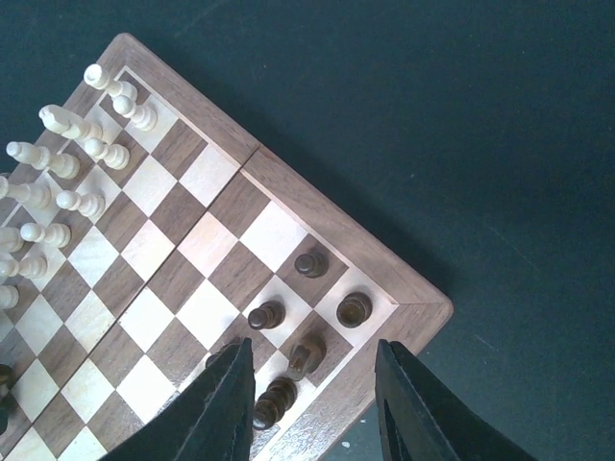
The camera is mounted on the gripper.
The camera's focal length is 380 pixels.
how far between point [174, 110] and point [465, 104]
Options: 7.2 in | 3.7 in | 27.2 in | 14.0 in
7.2 in
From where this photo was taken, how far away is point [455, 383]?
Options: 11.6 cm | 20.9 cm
20.9 cm
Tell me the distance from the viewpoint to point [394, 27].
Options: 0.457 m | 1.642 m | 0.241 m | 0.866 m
0.241 m
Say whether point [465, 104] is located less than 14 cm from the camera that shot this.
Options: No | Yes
No
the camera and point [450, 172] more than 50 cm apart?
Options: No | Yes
No
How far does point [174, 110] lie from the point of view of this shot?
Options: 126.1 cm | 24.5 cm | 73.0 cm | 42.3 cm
24.5 cm
